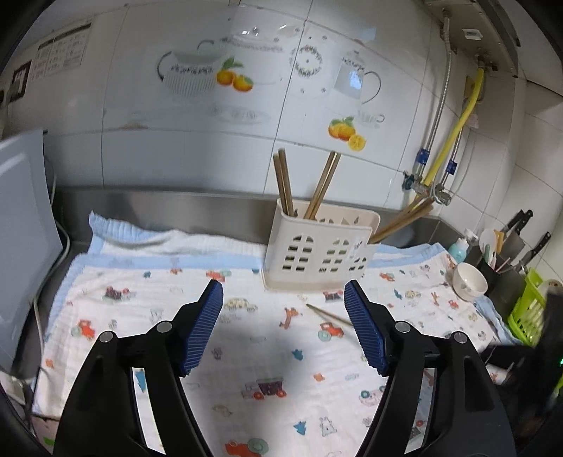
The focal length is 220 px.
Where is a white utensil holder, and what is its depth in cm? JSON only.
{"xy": [319, 254], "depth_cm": 33.3}
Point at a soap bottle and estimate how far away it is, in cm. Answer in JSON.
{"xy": [458, 249], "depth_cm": 51.0}
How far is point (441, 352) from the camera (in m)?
0.057
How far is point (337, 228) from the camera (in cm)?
31.0
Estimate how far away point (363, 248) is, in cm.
35.2
